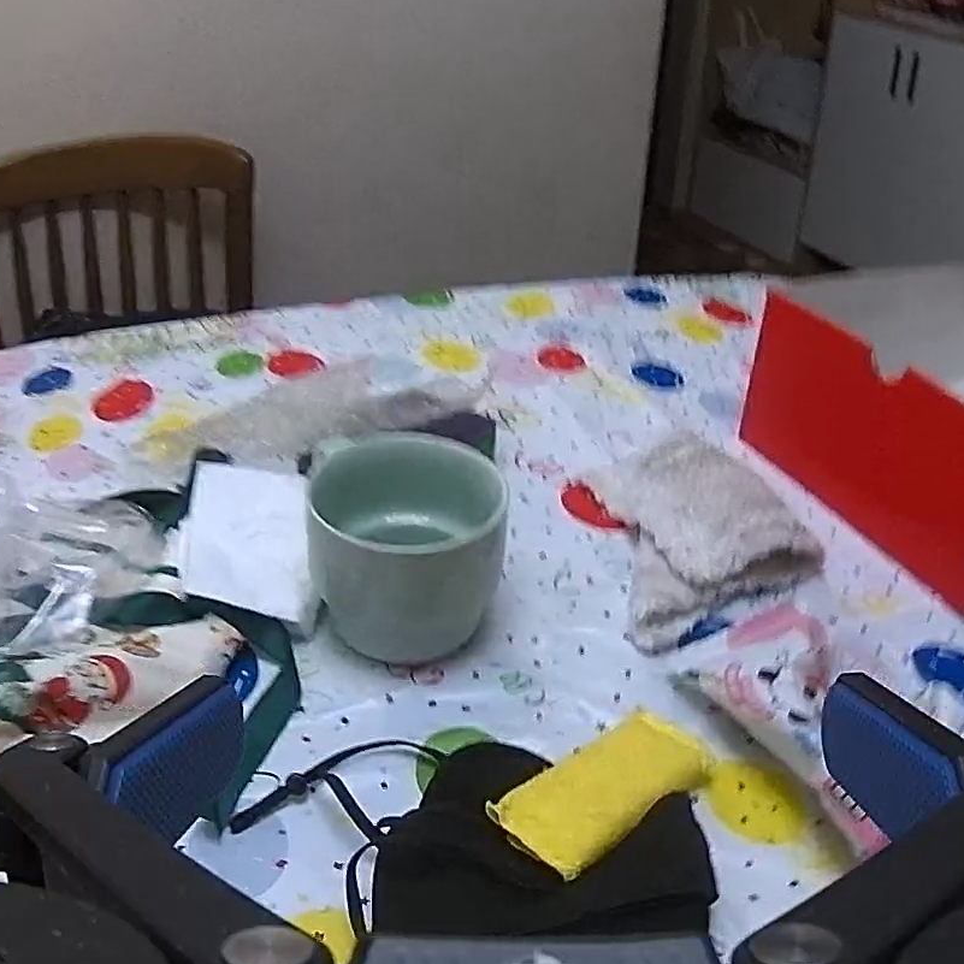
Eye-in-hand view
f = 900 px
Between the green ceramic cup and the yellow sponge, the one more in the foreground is the yellow sponge.
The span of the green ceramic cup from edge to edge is 8.3 centimetres.
